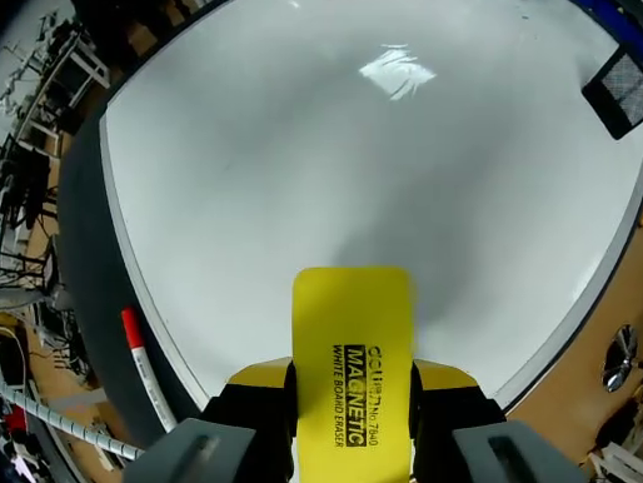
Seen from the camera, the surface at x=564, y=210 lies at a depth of 5 in.
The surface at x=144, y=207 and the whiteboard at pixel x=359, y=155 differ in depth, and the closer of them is the whiteboard at pixel x=359, y=155.
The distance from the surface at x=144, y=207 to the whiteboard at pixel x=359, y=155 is 8 in.
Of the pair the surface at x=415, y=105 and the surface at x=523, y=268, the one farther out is the surface at x=415, y=105.
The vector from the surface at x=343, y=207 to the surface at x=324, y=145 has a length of 2 in.
